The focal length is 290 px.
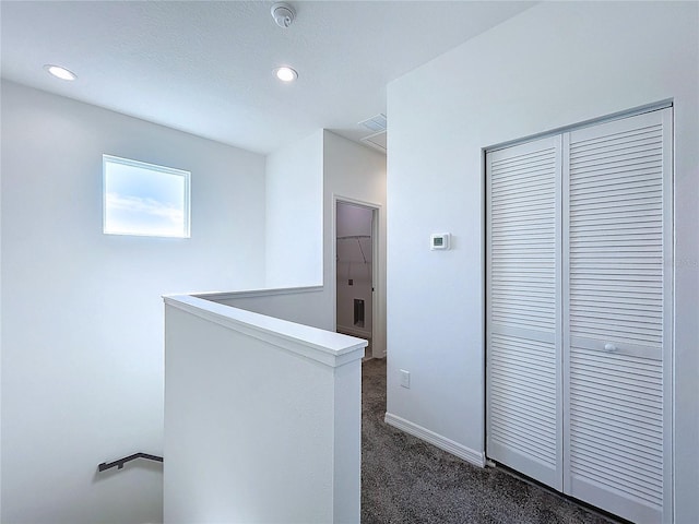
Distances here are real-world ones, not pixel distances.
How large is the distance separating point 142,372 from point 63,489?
3.62 feet

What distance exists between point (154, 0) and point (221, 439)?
94.3 inches

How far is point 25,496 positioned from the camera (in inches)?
99.7

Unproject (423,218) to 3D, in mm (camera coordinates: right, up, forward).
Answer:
(543, 318, 2154)

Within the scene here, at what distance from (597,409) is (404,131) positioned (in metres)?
2.11

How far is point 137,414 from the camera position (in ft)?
10.2

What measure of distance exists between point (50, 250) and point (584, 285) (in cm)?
405

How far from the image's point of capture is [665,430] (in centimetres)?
130

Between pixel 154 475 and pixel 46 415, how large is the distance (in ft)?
4.45

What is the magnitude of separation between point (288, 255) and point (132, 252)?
65.8 inches

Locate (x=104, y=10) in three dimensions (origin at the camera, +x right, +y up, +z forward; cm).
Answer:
(-144, 148, 171)

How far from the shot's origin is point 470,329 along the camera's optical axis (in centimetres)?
190

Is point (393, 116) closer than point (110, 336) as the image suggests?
Yes

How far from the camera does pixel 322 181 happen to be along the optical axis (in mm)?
3348

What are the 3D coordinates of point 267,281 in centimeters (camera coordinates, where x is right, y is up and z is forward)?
(-118, -27, 418)

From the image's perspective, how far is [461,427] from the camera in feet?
6.34

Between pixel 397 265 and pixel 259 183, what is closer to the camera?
pixel 397 265

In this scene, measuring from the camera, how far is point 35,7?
168cm

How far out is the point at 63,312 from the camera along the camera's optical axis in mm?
2664

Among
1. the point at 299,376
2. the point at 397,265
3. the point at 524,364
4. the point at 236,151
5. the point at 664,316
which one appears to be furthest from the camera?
the point at 236,151

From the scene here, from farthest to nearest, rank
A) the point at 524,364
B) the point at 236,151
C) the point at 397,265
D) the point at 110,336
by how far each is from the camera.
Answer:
the point at 236,151 > the point at 110,336 > the point at 397,265 > the point at 524,364

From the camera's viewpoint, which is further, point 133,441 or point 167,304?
point 133,441

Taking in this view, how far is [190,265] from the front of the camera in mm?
3506
